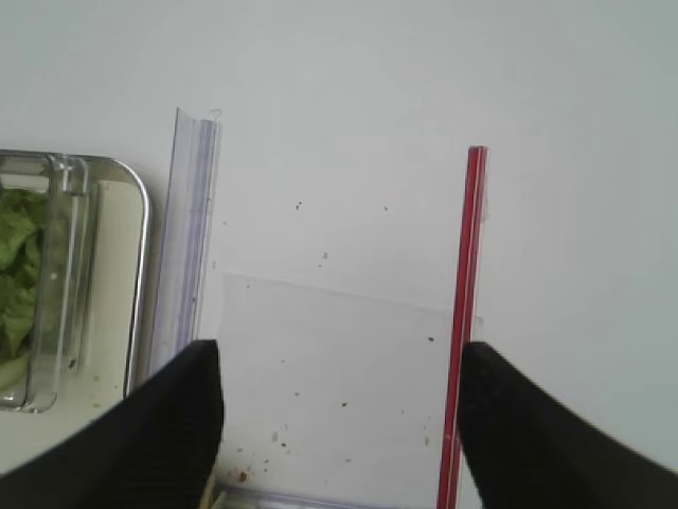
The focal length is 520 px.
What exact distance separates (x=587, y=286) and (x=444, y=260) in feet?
0.266

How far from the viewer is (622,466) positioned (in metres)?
0.071

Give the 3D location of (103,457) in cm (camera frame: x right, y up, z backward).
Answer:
(-3.3, -3.0, -7.3)

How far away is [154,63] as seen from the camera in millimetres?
327

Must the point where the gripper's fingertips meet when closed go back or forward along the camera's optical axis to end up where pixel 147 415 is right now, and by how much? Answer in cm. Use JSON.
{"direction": "back", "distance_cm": 3.5}

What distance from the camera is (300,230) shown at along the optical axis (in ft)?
1.029

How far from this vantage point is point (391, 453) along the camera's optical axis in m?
0.303

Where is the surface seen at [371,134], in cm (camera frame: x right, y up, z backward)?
(1.8, 6.3, -31.3)

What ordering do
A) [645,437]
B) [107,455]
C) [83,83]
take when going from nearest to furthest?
[107,455] < [645,437] < [83,83]

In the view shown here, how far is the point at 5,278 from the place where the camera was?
0.961 feet

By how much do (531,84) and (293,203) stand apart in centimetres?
15.7

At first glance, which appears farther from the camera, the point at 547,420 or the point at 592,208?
the point at 592,208

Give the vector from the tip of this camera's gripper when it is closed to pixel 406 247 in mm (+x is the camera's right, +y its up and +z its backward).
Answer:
(38, 28, -188)

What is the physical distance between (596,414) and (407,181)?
0.169m

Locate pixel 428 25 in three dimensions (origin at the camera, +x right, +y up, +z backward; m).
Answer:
(0.052, 0.128, -0.313)

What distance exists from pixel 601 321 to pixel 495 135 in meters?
0.122

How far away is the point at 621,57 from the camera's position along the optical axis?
0.301 m

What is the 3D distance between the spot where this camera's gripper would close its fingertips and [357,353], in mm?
191

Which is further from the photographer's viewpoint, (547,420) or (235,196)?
(235,196)

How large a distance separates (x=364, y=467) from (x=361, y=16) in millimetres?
269

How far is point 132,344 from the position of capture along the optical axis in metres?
0.307

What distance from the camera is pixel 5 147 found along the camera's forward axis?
0.332 metres

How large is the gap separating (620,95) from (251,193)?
0.223m

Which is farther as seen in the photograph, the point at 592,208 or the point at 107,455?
the point at 592,208

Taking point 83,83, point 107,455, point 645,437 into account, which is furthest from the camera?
point 83,83

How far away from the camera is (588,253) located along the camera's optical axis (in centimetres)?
29.7

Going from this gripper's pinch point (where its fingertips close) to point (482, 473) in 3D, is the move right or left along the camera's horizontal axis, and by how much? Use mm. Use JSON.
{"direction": "right", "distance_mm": 28}
